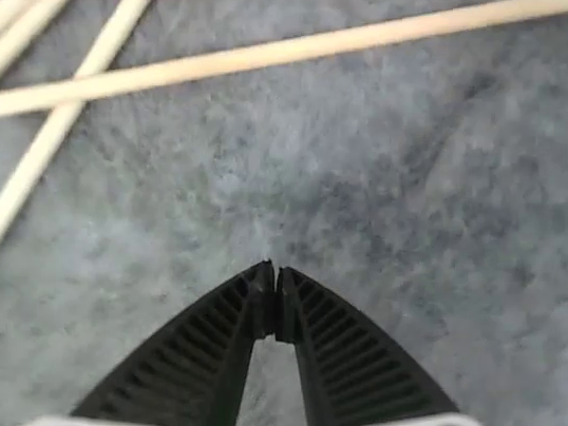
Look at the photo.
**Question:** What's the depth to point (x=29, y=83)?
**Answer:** Roughly 129 mm

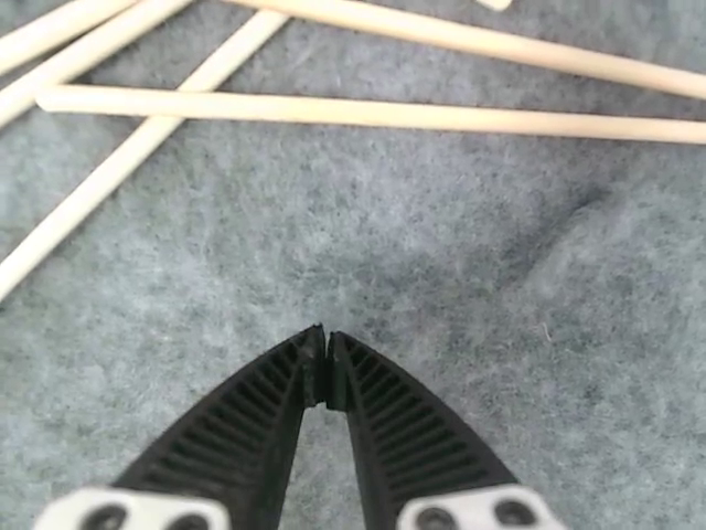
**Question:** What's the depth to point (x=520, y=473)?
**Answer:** Roughly 146 mm

